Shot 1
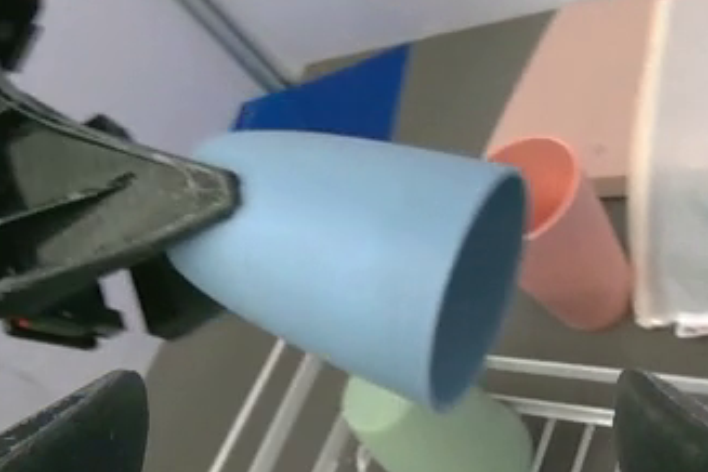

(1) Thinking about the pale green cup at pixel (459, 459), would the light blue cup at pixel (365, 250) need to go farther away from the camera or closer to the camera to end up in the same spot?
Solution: Farther
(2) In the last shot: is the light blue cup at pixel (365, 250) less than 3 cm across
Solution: No
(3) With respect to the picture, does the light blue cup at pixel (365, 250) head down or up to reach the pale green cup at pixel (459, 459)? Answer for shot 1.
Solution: Down
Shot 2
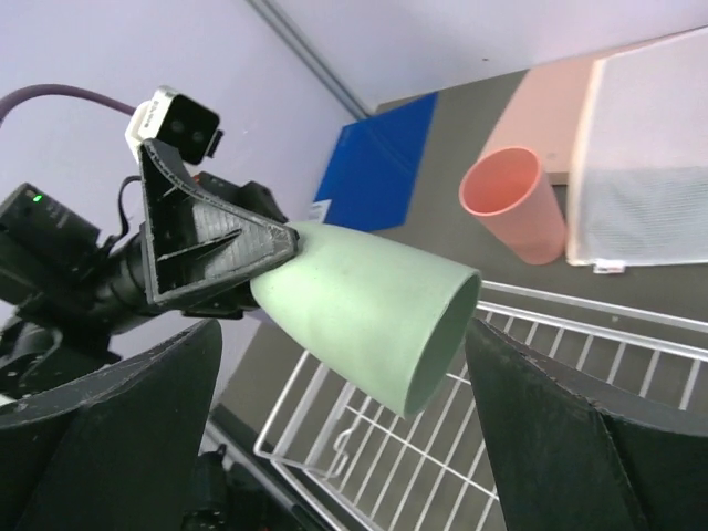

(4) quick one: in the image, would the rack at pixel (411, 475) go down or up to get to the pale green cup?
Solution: Up
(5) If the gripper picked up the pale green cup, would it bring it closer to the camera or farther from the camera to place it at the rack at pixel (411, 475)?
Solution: Farther
